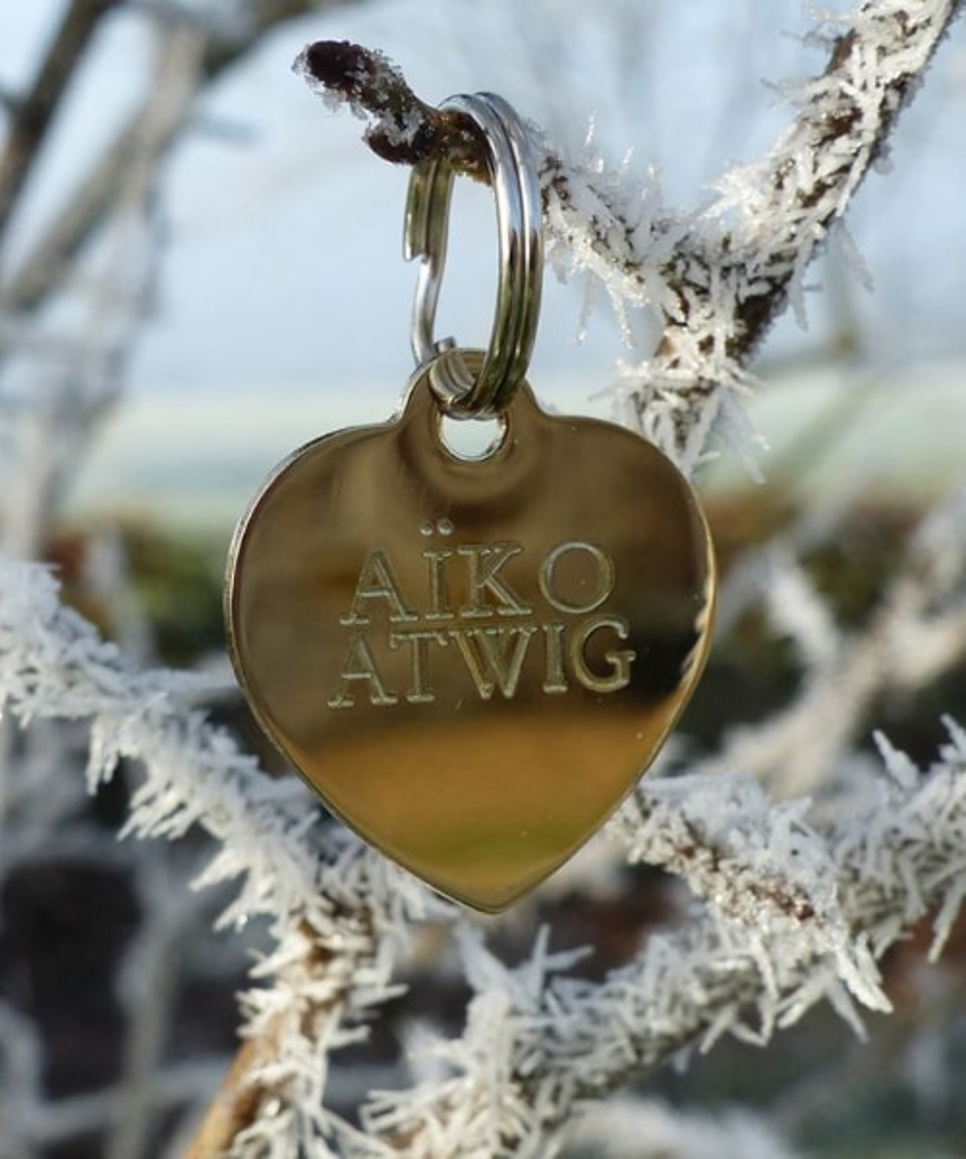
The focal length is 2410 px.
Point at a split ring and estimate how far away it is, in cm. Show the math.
Location: (512, 263)
Endpoints: (474, 414), (485, 93)
Apparent size = sqrt((485 - 474)**2 + (414 - 93)**2) = 321 px
Physical size ~ 2.0 cm
Distance = focal length * physical size / apparent size = 2410 * 2.0 / 321 = 15.0 cm
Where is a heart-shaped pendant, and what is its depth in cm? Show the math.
Location: (474, 632)
Endpoints: (350, 825), (605, 424)
Apparent size = sqrt((605 - 350)**2 + (825 - 424)**2) = 475 px
Physical size ~ 3.0 cm
Distance = focal length * physical size / apparent size = 2410 * 3.0 / 475 = 15.2 cm
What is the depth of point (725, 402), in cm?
15.5
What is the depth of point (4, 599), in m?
0.16
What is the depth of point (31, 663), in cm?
15.8
